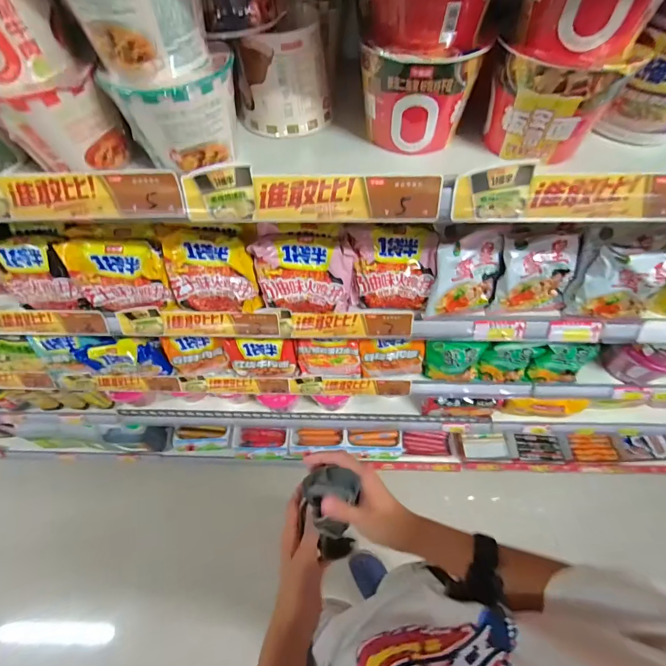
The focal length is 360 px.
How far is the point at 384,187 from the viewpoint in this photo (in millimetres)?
411

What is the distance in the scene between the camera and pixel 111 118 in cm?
39.8

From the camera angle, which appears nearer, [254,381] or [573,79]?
[573,79]

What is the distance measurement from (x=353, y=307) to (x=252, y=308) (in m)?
0.181

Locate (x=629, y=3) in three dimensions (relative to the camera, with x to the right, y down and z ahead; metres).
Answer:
(0.252, -0.280, 0.306)

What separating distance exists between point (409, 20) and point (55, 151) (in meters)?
0.399

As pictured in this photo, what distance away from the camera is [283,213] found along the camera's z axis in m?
0.431

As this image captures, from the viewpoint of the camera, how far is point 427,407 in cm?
109.6

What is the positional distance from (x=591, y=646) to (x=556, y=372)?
2.205 feet

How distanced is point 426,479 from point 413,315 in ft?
3.617

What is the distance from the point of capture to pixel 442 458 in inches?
54.85

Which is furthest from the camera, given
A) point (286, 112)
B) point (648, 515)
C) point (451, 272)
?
point (648, 515)

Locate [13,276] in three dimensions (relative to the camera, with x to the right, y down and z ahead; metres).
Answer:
(-0.538, -0.095, 0.606)

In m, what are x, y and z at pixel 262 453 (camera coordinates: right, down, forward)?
(-0.259, 0.446, 1.330)

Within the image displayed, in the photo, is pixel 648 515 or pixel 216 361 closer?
pixel 216 361

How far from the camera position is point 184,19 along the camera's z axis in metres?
0.319

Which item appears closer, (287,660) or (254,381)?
(287,660)

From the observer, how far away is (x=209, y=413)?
3.816 ft

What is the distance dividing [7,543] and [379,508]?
1937 mm

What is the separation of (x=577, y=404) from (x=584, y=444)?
46.9cm

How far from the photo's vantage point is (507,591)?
1.293ft

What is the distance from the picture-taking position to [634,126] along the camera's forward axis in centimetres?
44.4

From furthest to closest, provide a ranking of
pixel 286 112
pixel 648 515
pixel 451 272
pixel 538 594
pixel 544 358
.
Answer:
pixel 648 515 → pixel 544 358 → pixel 451 272 → pixel 286 112 → pixel 538 594
